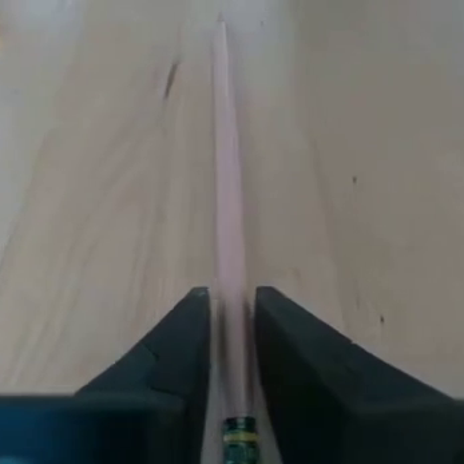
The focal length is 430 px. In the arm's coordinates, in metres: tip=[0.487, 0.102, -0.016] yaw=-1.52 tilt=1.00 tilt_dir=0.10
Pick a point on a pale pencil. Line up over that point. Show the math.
Pale pencil: pixel (226, 254)
Spot straight below the gripper: (235, 312)
Error right in the picture ≈ -0.002 m
Error up in the picture ≈ 0.010 m
Picture right, in the arm's axes = (cos(yaw), sin(yaw)) = (cos(-1.52), sin(-1.52)) = (0.051, -0.999)
Picture up, in the arm's axes = (-sin(yaw), cos(yaw)) = (0.999, 0.051)
Move = error right × picture right + error up × picture up = -0.002 × (0.051, -0.999) + 0.010 × (0.999, 0.051) = (0.010, 0.003) m
Goal = tip + move = (0.487, 0.102) + (0.010, 0.003) = (0.497, 0.105) m
Length of the move = √(0.010² + 0.003²) = 0.010 m
Lined up to begin with (within 0.02 m)? 0.010 < 0.02, so yes
